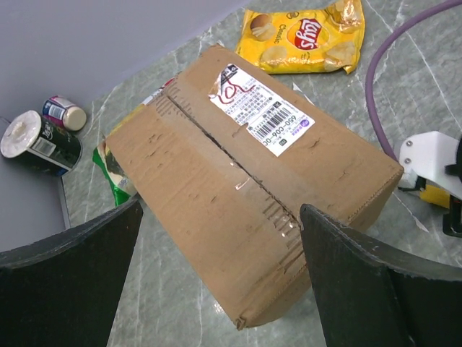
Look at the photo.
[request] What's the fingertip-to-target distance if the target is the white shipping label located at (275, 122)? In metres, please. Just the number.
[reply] 0.153
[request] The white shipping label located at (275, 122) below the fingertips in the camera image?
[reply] no
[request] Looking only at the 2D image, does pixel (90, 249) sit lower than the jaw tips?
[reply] yes
